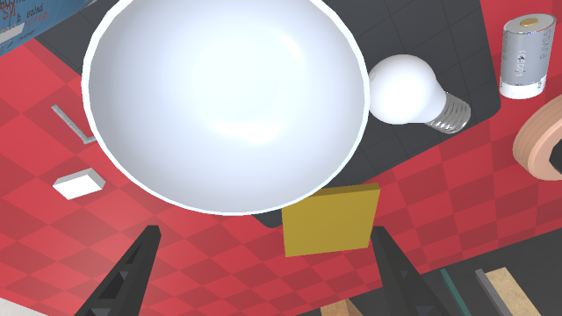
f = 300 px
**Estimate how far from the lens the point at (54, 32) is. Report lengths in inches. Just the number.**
7.1

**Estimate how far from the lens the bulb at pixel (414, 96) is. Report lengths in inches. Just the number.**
7.1

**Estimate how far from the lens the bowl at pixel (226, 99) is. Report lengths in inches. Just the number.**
8.4

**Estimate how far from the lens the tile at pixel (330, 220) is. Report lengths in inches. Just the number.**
12.0

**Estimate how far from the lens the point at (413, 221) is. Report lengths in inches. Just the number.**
13.3

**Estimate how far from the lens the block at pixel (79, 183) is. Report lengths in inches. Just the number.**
9.5

